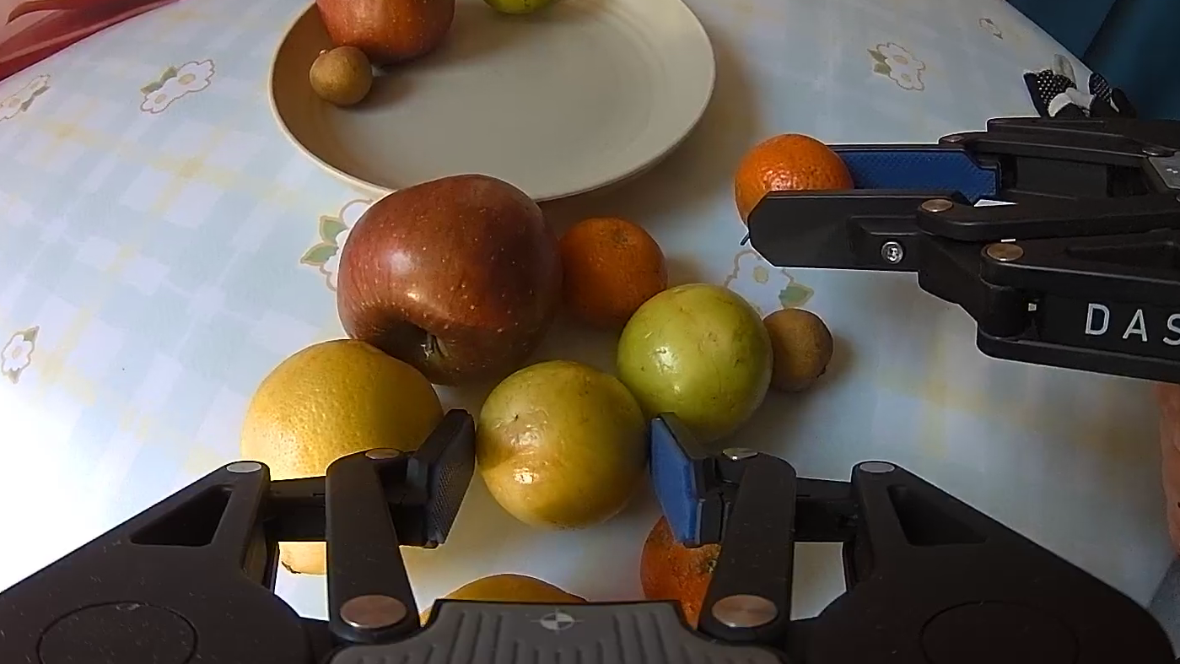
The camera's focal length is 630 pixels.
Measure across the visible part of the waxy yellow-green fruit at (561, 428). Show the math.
Physical span: about 3.8 cm
Opposite edges: (561, 360), (561, 528)
Apparent span = 528 - 360 = 168 px
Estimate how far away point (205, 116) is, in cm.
24.7
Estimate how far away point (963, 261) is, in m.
0.110
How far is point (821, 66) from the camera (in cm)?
28.8
